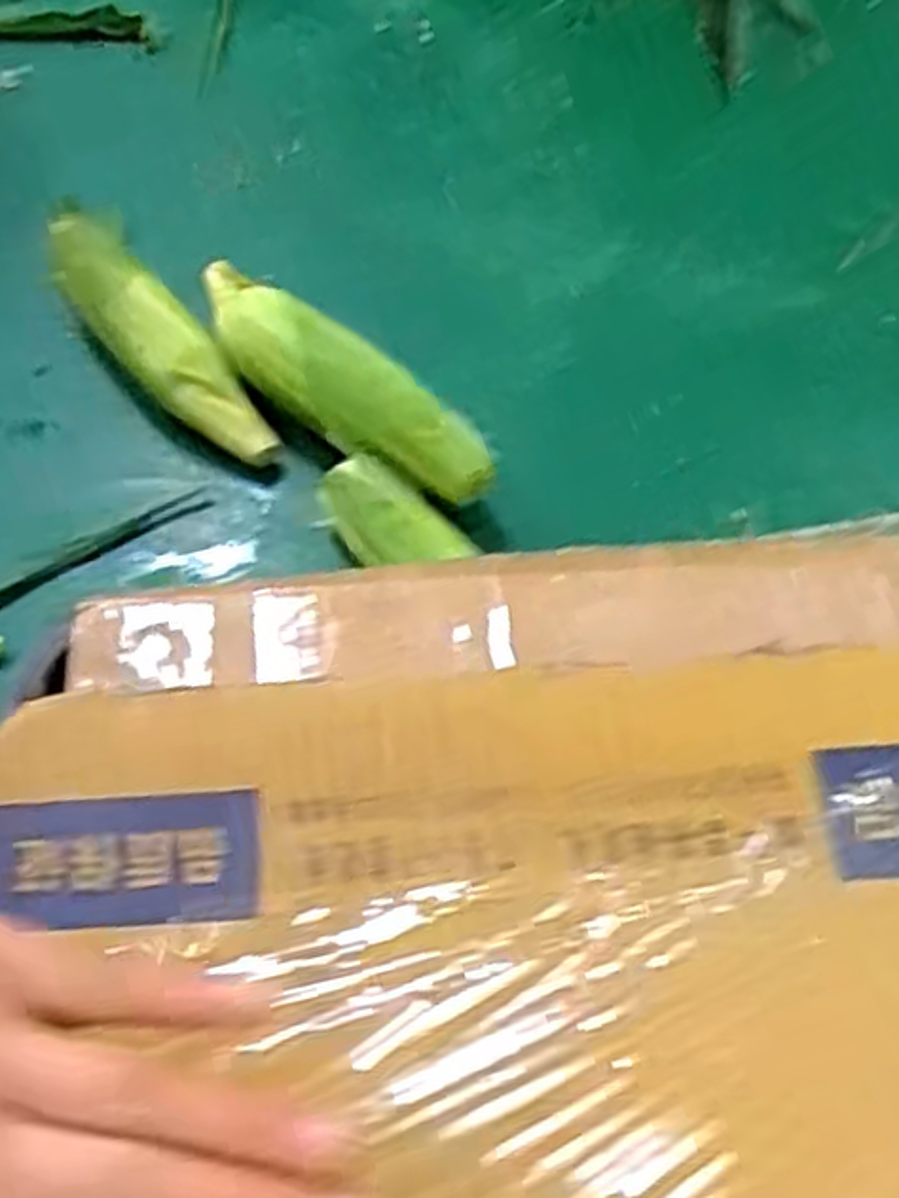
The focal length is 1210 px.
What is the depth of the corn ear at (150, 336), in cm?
77.8
